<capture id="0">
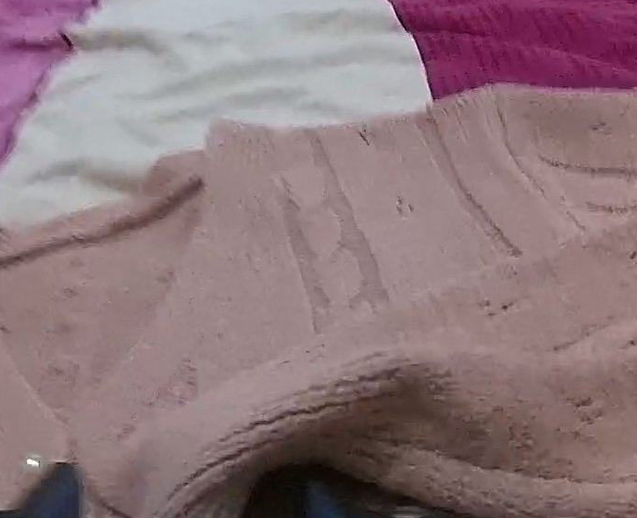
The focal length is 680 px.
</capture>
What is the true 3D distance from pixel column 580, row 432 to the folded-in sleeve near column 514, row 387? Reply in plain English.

Around 2.1cm, point to point.

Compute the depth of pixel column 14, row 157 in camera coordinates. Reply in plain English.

The camera is 45.4cm from pixel column 14, row 157.

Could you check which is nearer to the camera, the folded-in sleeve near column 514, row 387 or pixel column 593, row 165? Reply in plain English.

Looks like the folded-in sleeve near column 514, row 387.

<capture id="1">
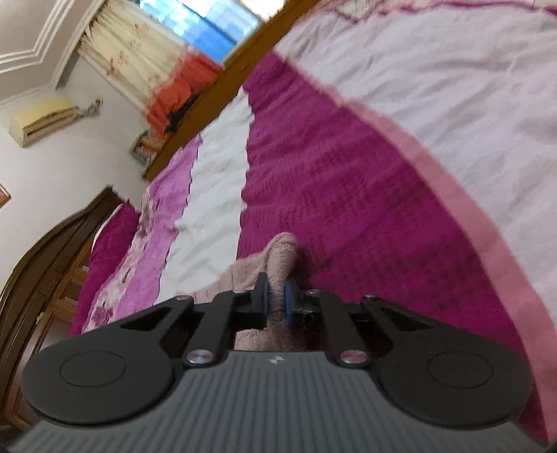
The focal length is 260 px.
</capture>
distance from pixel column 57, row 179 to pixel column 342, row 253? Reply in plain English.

Around 239.8cm, point to point.

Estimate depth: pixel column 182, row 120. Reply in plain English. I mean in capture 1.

Depth: 219.0cm.

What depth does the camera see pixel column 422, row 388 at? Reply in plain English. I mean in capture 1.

Roughly 4.0cm from the viewpoint.

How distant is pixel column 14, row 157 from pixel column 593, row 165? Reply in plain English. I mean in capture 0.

Best guess: 38.0cm.

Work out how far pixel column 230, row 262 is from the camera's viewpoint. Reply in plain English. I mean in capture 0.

The depth is 26.8cm.

